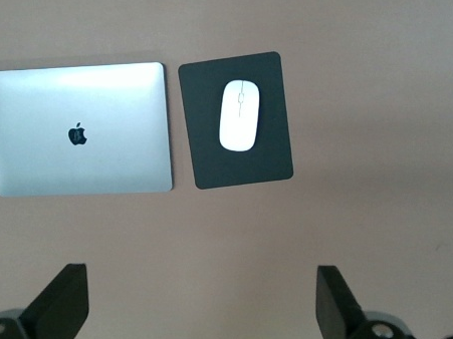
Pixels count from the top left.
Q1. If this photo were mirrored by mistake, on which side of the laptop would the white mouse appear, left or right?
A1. left

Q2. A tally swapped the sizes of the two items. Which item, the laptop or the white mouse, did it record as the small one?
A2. the laptop

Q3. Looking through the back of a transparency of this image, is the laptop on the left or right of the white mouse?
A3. right

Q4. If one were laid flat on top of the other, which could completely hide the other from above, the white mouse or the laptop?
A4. the laptop

